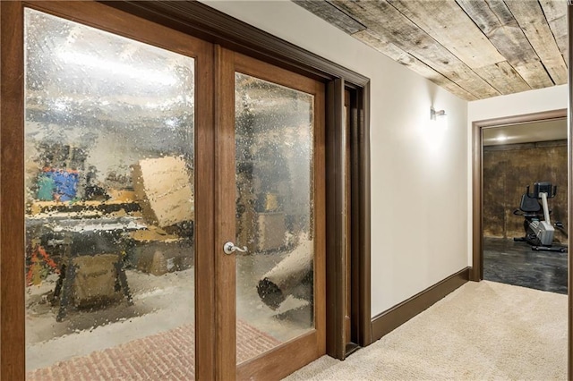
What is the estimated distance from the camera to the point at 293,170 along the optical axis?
84.7 inches

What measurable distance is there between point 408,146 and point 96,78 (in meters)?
2.56

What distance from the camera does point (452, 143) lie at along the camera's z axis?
150 inches

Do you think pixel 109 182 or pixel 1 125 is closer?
pixel 1 125

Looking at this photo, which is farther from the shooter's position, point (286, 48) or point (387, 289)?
point (387, 289)

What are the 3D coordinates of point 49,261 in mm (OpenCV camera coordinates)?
(-931, 280, 1231)

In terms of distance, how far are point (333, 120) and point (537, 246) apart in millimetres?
7125

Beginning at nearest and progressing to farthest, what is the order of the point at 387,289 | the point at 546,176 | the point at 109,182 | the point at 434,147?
the point at 109,182, the point at 387,289, the point at 434,147, the point at 546,176

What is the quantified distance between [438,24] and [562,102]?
2447 millimetres

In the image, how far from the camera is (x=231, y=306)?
1.76m

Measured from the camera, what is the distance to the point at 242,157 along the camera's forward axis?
1845 millimetres

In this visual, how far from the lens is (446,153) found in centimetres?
367

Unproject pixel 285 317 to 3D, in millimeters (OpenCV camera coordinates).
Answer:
(-9, 846, 2090)

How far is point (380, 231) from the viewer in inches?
104

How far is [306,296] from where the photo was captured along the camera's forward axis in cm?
222

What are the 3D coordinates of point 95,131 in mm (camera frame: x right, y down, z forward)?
(-821, -252, 1345)

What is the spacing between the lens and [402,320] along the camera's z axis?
2.82 metres

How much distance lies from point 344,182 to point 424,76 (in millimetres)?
1726

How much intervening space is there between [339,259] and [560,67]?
115 inches

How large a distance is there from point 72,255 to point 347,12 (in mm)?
2061

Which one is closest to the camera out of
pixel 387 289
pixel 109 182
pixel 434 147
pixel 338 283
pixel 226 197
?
pixel 109 182

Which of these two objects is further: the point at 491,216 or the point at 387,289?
the point at 491,216

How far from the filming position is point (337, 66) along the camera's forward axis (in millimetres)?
2229
